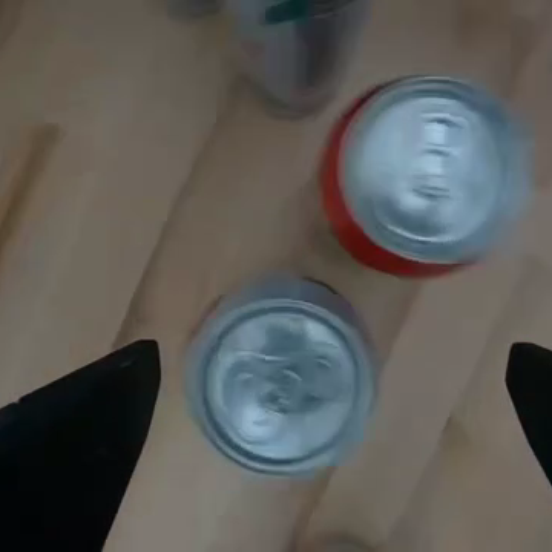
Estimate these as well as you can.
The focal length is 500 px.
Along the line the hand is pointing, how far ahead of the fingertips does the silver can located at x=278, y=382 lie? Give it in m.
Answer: 0.033
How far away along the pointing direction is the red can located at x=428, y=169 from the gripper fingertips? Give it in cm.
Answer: 5.5
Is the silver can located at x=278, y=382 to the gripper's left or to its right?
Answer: left
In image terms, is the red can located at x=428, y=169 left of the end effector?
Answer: no
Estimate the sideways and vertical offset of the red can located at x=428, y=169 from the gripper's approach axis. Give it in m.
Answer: 0.030 right, then 0.036 up
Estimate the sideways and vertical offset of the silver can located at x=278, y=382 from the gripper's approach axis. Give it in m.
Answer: 0.015 left, then 0.024 down
